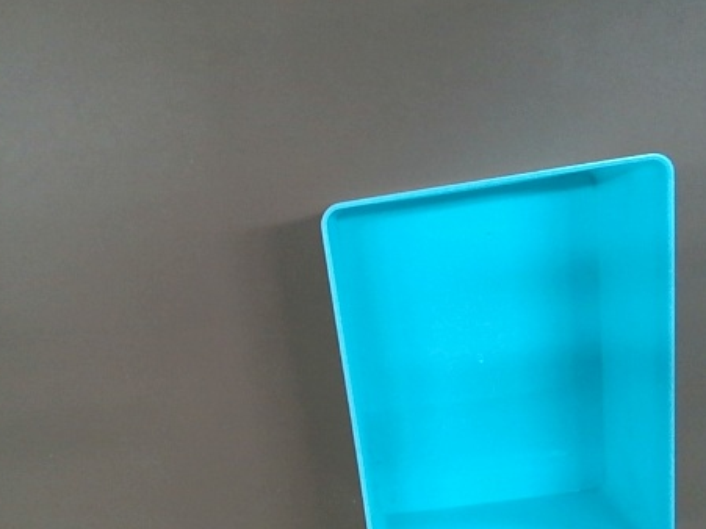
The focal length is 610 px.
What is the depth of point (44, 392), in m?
0.568
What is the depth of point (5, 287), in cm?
54.5
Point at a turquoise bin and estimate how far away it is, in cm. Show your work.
Pixel: (506, 304)
Opposite edges: (349, 401), (673, 355)
Size in pixels = √((673 − 349)² + (401 − 355)²) = 327 px
Actual size ≈ 26.2 cm
Distance from the camera = focal length × actual size / size in pixels = 610 × 26.2 / 327 = 48.9 cm
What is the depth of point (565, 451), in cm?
56.6
